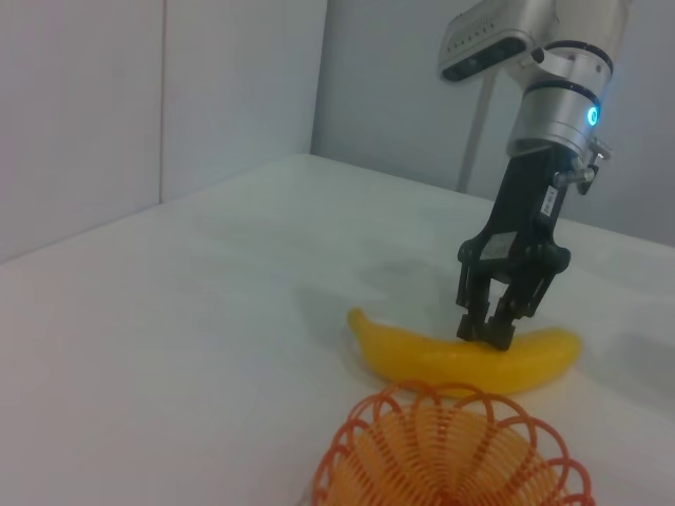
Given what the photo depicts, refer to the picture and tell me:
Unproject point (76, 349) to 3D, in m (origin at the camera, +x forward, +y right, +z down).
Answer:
(0.438, -0.171, 0.063)

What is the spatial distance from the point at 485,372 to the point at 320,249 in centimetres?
25.3

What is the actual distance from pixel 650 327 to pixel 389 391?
344mm

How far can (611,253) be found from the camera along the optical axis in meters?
0.77

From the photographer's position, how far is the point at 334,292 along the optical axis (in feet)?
1.86

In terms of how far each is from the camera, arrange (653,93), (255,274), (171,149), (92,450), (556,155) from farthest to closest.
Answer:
(653,93), (171,149), (255,274), (556,155), (92,450)

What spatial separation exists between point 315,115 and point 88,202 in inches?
18.21

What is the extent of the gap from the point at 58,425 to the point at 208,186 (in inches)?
17.26

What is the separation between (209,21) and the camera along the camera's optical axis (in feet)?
2.19

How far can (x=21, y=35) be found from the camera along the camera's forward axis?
18.61 inches

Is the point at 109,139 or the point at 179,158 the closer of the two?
the point at 109,139

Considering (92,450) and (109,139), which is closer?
(92,450)

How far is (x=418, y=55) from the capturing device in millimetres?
888

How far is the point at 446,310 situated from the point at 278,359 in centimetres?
17.9

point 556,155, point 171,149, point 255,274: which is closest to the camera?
point 556,155

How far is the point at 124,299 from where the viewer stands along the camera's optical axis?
1.665 feet

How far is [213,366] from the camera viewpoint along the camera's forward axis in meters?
0.44

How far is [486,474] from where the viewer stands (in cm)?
36.1

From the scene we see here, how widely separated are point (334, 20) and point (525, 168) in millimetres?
545

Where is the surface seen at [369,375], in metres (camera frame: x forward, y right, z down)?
(0.458, 0.028, 0.086)

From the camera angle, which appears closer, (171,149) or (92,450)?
(92,450)

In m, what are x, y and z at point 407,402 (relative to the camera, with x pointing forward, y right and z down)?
(0.433, 0.052, 0.098)

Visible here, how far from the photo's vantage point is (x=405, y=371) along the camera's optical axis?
1.477 ft
